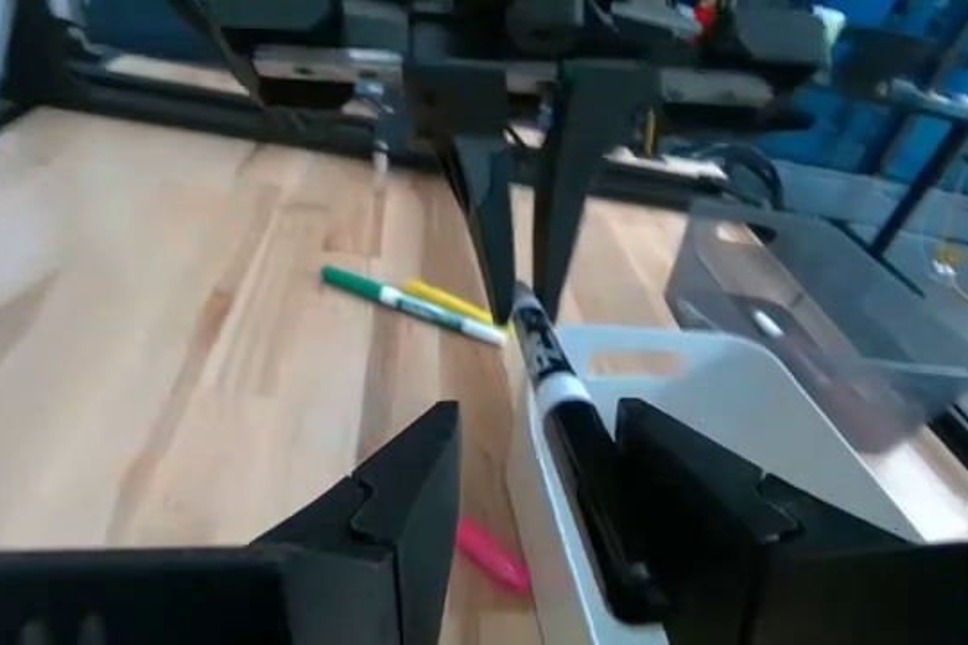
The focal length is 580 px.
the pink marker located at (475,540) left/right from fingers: Left 1.7cm.
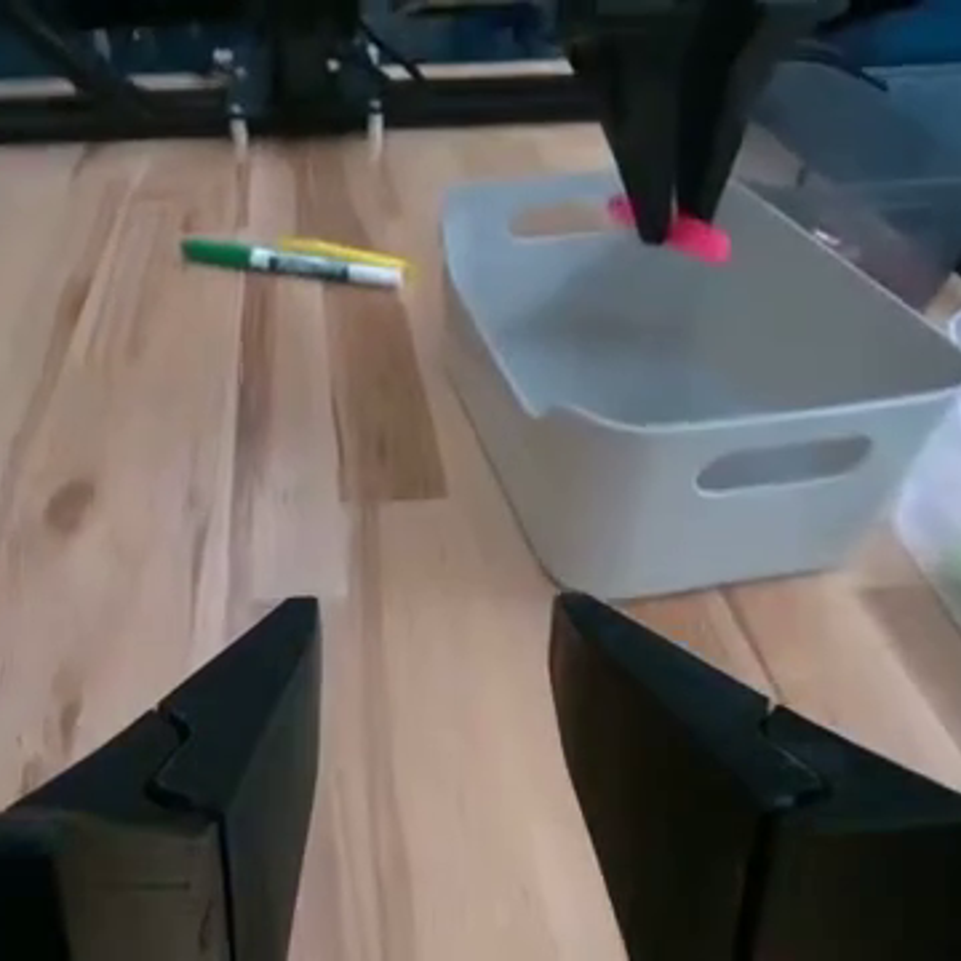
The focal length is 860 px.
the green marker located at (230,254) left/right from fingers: Left 9.0cm.
